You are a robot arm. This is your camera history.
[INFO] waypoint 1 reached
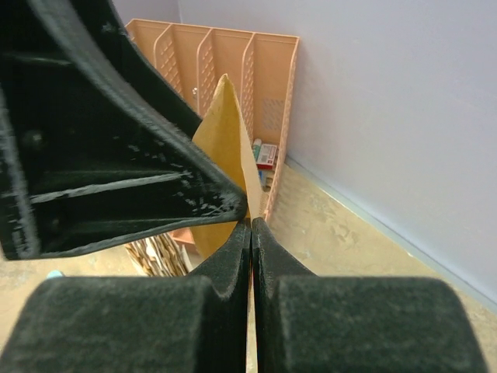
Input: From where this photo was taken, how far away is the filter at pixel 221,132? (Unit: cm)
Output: 14.5
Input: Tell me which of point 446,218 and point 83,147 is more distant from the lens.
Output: point 446,218
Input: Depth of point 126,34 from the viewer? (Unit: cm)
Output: 15.5
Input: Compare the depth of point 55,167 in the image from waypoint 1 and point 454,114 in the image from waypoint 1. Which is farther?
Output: point 454,114 in the image from waypoint 1
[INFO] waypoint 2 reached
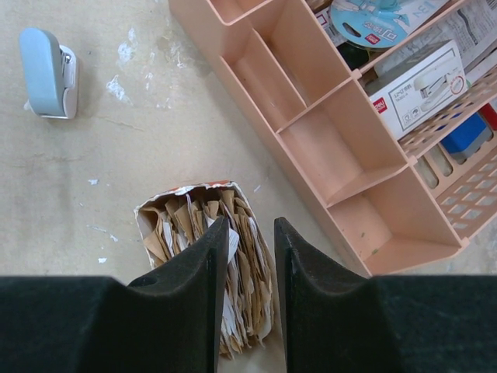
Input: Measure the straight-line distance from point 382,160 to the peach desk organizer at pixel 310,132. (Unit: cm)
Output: 6.9
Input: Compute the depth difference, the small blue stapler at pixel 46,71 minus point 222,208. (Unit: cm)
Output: 6.9
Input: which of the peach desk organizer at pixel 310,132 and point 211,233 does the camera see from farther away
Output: peach desk organizer at pixel 310,132
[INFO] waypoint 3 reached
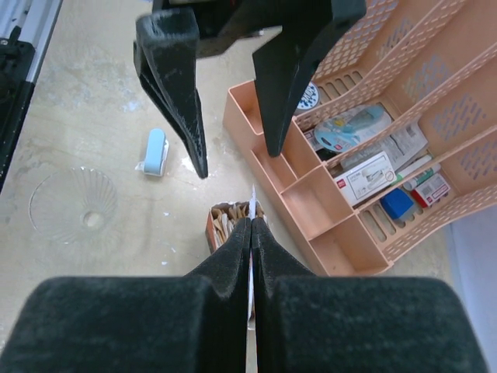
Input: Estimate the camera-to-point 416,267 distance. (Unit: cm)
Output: 50.6
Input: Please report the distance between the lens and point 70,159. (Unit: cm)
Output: 45.3
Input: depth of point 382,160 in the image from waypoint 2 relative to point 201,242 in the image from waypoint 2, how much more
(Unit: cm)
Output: 15.3
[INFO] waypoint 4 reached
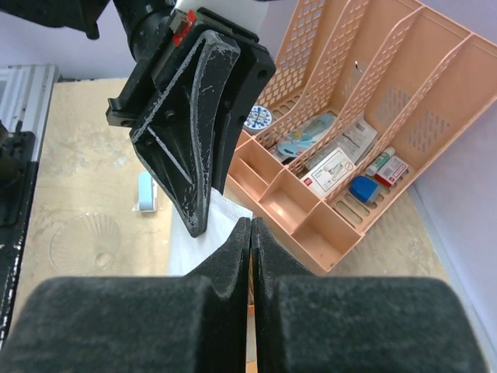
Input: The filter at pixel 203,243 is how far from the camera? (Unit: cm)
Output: 20.4
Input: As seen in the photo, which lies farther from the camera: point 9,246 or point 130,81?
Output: point 9,246
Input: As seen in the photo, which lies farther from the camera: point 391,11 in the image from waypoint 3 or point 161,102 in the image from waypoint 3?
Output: point 391,11 in the image from waypoint 3
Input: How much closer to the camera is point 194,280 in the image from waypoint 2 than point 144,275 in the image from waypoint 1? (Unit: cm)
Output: 35.2
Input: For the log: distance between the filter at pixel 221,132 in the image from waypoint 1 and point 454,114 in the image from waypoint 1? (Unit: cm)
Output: 41.7
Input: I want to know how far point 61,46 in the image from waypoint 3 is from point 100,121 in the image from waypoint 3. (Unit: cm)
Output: 16.2
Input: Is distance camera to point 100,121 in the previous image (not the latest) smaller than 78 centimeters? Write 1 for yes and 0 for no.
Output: 1
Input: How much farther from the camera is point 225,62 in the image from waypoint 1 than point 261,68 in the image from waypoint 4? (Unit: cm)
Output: 41.0
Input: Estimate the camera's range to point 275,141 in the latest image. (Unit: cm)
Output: 61.6
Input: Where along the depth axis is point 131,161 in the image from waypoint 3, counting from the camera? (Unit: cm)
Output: 47.0
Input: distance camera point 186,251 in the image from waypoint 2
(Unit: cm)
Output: 9.9
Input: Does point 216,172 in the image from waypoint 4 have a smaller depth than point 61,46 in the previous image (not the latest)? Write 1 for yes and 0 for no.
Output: 1
